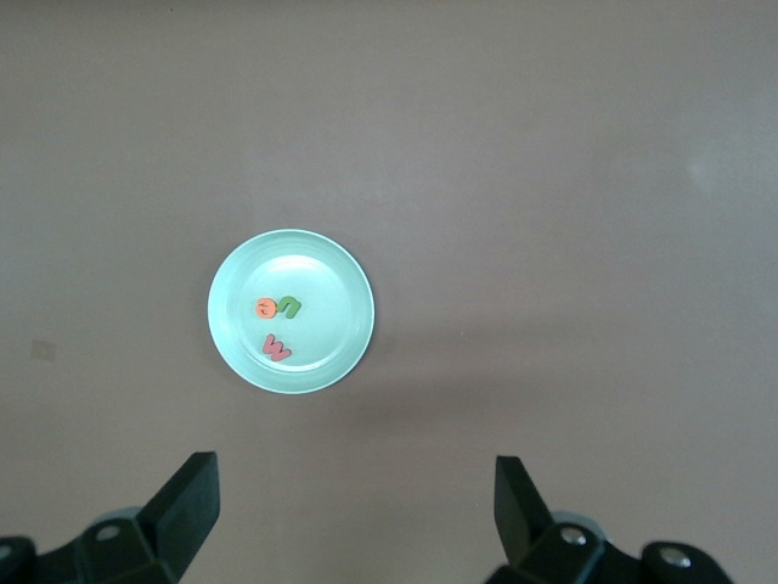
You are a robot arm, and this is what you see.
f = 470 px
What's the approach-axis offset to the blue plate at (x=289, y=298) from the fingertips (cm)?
42.1 cm.
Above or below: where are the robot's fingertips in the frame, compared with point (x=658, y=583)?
Above.
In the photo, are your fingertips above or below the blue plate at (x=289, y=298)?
Below.
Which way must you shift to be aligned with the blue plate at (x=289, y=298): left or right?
Left.
